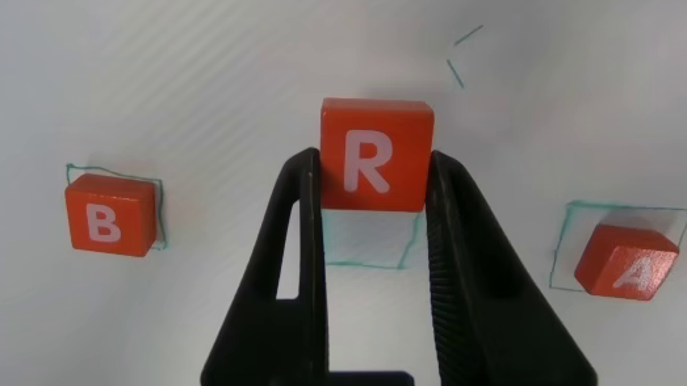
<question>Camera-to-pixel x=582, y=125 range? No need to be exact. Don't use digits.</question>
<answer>One hundred seventy millimetres.</answer>
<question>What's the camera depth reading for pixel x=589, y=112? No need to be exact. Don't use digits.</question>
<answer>One hundred sixty-eight millimetres.</answer>
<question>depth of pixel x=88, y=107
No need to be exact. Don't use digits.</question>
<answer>One hundred sixty-one millimetres.</answer>
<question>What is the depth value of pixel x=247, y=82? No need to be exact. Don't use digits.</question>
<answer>One hundred fifty-eight millimetres.</answer>
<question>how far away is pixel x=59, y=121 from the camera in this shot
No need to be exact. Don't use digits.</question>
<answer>One hundred sixty-three millimetres.</answer>
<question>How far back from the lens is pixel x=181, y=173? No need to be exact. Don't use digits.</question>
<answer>One hundred seventy-six millimetres.</answer>
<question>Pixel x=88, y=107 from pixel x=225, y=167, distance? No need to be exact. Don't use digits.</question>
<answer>Fifty-seven millimetres.</answer>
